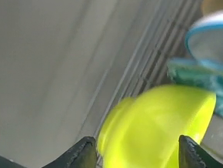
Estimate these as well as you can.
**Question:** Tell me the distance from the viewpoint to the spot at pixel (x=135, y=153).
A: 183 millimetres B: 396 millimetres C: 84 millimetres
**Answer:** A

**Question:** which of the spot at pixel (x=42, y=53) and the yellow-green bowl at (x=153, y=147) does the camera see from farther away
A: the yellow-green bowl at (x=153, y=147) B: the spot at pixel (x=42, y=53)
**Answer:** B

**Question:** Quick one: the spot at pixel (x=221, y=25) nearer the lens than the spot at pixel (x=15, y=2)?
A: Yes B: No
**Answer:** A

